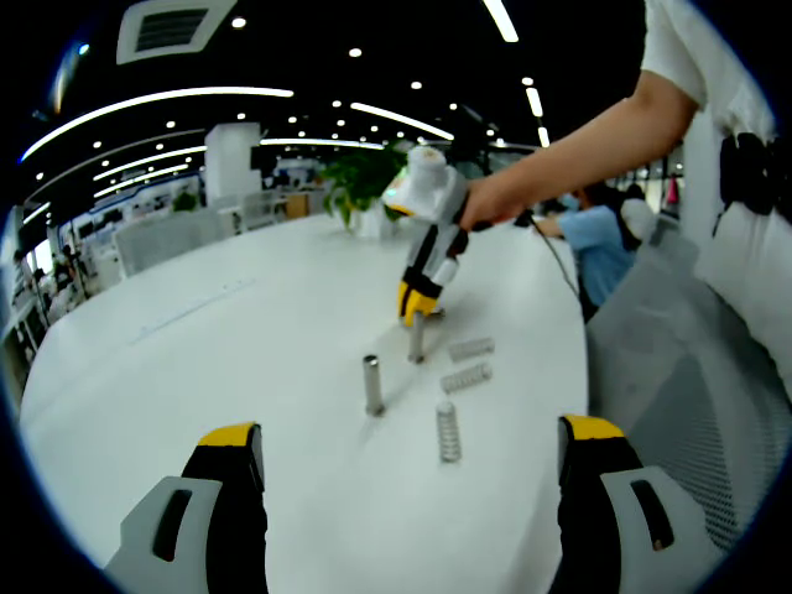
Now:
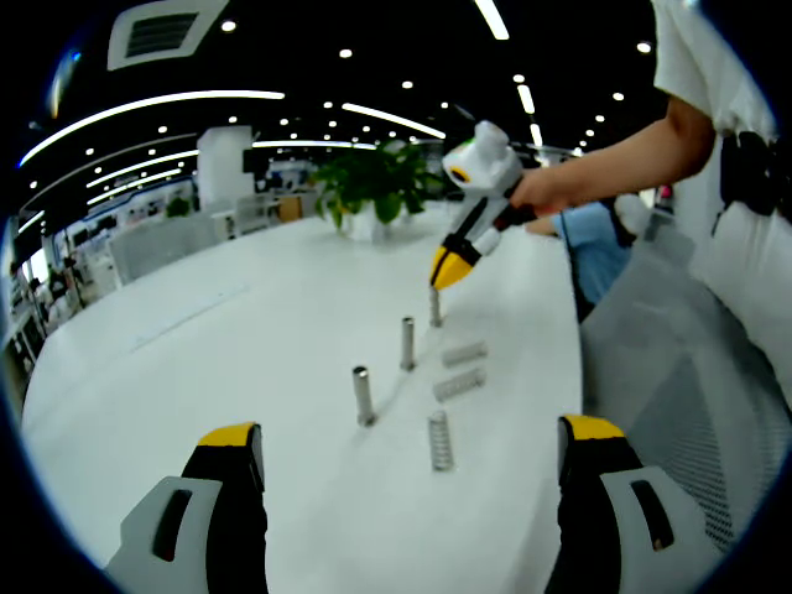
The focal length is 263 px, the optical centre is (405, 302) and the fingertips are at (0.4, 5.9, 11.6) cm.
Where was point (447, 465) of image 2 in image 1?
[455, 457]
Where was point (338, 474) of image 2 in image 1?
[344, 465]
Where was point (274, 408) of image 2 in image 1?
[278, 401]
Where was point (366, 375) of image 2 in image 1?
[377, 364]
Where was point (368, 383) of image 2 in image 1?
[378, 371]
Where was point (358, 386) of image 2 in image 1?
[368, 375]
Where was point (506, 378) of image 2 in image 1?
[512, 373]
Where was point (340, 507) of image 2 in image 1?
[345, 500]
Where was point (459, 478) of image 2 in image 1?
[465, 472]
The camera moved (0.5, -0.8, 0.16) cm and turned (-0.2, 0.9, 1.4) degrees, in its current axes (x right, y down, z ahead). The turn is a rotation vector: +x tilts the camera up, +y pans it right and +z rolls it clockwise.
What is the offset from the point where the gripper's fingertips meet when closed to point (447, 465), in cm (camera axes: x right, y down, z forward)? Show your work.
Match in image 1: (455, 457)
Lens distortion: too large to triangulate
Depth by eye ~ 17.0 cm
Right of the camera ~ 3.2 cm
Down from the camera ~ 12.4 cm
From the fingertips = (right, down, depth) - fingertips = (3.2, 12.4, 17.0) - (0.4, 5.9, 11.6) = (2.8, 6.5, 5.4) cm
Between the fingers? no
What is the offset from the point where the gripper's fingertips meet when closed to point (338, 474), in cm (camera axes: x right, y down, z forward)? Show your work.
Match in image 1: (344, 465)
Lens distortion: too large to triangulate
Depth by eye ~ 16.0 cm
Right of the camera ~ -4.9 cm
Down from the camera ~ 12.8 cm
From the fingertips = (right, down, depth) - fingertips = (-4.9, 12.8, 16.0) - (0.4, 5.9, 11.6) = (-5.3, 6.9, 4.4) cm
Between the fingers? no
